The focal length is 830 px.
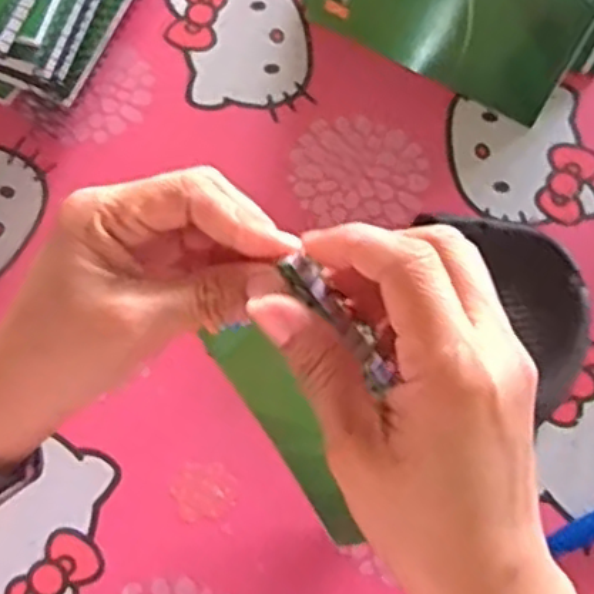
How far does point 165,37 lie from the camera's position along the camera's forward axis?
0.430m

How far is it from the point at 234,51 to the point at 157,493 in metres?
0.225

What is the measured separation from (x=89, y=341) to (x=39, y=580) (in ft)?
0.470

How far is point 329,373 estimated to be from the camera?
0.834 feet

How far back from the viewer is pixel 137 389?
380 mm

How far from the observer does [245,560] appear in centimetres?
36.2

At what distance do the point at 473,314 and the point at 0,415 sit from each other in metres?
0.160

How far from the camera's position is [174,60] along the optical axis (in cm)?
42.6

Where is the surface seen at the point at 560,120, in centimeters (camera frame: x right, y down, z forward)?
(13.3, -9.0, 42.0)

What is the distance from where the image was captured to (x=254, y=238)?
274 millimetres

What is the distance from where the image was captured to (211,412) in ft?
1.234

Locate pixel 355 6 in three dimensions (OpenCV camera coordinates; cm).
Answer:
(3.0, -14.8, 41.7)

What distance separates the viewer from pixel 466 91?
0.418 meters

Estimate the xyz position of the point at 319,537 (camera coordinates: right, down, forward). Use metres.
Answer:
(0.010, 0.103, 0.363)

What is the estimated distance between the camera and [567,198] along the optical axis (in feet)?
1.338
